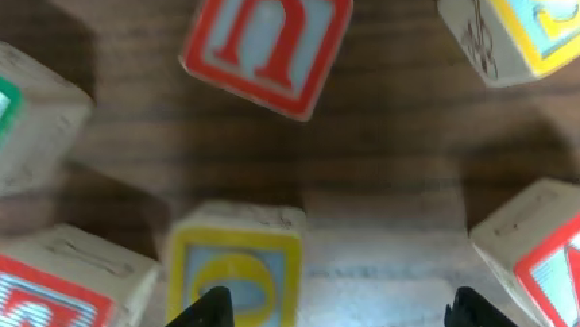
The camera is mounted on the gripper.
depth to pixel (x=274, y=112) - 5.0 in
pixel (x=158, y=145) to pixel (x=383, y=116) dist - 2.6 in
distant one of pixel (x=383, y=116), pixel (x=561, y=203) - Pixel (x=383, y=116)
